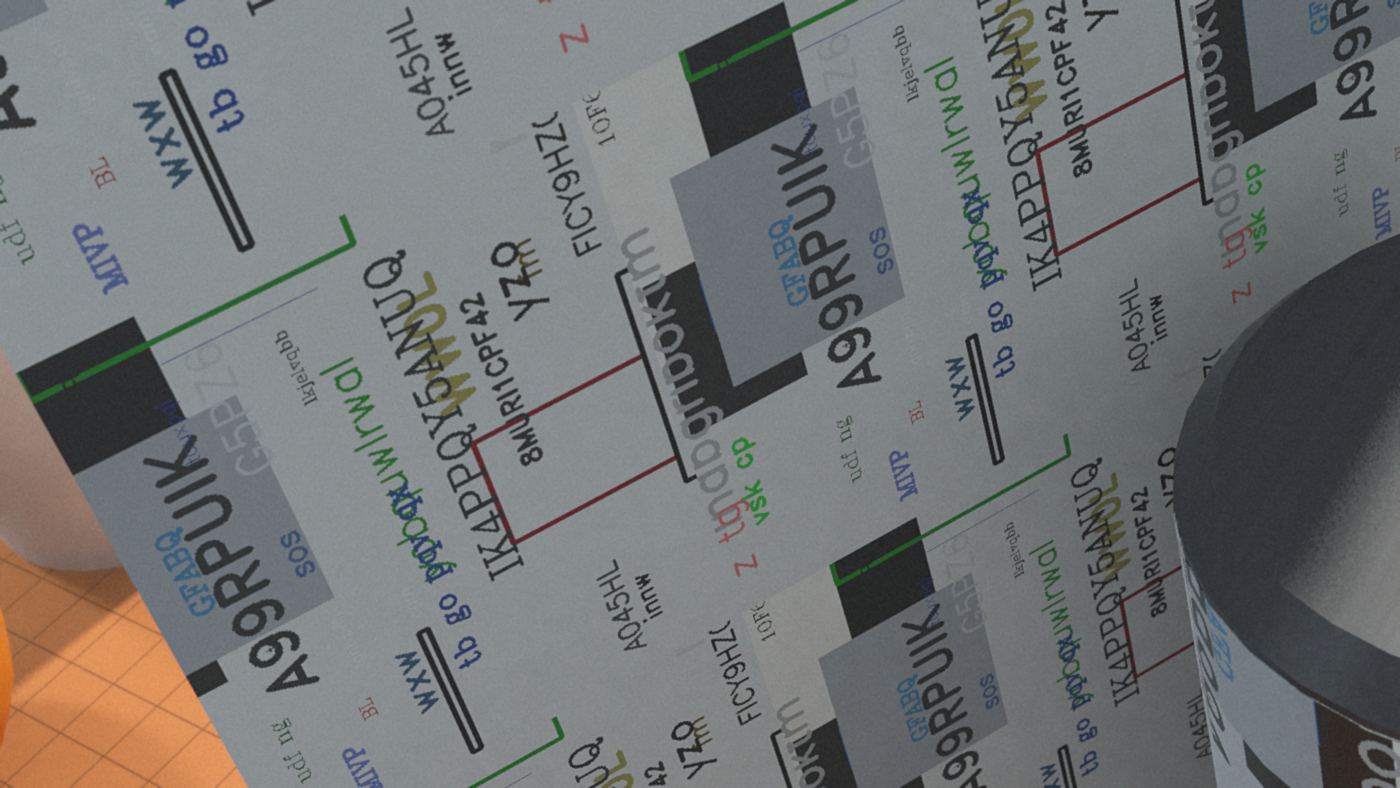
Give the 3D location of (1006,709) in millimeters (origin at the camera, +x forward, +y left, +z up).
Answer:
(250, -35, -36)

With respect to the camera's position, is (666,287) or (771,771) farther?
(771,771)

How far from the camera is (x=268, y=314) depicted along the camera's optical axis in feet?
0.605

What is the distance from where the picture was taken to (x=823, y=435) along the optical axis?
0.219 metres

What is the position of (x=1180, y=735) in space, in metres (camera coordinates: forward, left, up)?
(0.267, -0.058, -0.041)

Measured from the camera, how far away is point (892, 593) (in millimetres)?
233

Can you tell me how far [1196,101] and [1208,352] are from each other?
0.031m

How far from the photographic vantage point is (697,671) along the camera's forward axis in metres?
0.226

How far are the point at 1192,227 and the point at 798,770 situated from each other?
0.072m

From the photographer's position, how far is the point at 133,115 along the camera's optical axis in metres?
0.171

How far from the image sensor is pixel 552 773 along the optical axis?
22.4cm

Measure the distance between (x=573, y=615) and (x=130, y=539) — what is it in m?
0.046

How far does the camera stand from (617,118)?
0.626 ft

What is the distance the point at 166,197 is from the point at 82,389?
0.70 inches

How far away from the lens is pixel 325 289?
186mm

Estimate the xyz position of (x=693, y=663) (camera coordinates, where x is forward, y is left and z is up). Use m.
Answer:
(0.225, 0.001, -0.027)

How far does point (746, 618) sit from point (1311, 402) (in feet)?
0.199

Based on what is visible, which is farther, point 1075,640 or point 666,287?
point 1075,640

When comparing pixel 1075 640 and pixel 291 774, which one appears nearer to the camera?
pixel 291 774

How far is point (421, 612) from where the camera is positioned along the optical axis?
0.677ft

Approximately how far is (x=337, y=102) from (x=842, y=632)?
0.280 feet
